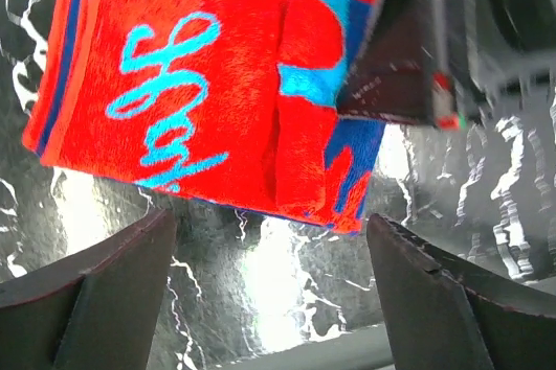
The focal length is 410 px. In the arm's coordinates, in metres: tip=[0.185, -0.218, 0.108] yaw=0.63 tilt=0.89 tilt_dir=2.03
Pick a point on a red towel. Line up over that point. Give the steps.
Red towel: pixel (194, 75)
Where the gripper would land: (241, 208)
Error right in the picture ~ -0.027 m
Error up in the picture ~ 0.072 m
Picture right, in the arm's axes = (cos(yaw), sin(yaw)) = (cos(0.63), sin(0.63)) = (0.808, 0.589)
Picture up, in the arm's axes = (-sin(yaw), cos(yaw)) = (-0.589, 0.808)
Move = error right * picture right + error up * picture up = -0.027 * (0.808, 0.589) + 0.072 * (-0.589, 0.808) = (-0.064, 0.042) m
Target = tip + move = (0.185, -0.218) + (-0.064, 0.042) = (0.121, -0.176) m
Length of the move = sqrt((-0.064)**2 + 0.042**2) = 0.077 m
Lined up to begin with (within 0.02 m)? 0.077 >= 0.02, so no
